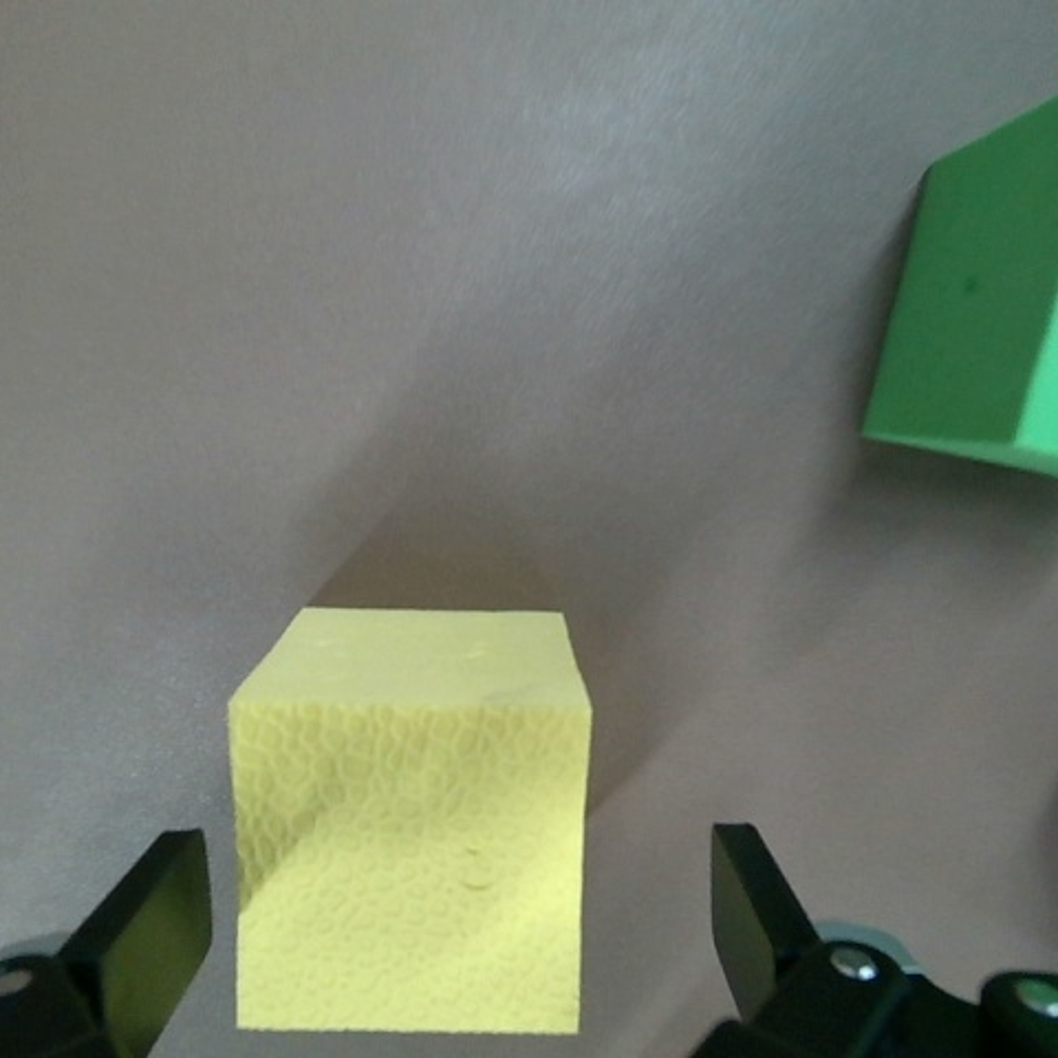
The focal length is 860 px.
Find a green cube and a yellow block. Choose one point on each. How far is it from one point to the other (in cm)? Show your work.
Green cube: pixel (1052, 329), depth ~ 13.3 cm
Yellow block: pixel (411, 743), depth ~ 13.8 cm
Offset in the image plane ~ 12.1 cm
Depth offset = 13.8 - 13.3 = 0.5 cm
Total distance = sqrt(offset in the image plane**2 + depth offset**2) = sqrt(12.1**2 + 0.5**2) = 12.1 cm
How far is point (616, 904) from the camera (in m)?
0.212
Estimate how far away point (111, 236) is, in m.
0.185
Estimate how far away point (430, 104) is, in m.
0.182
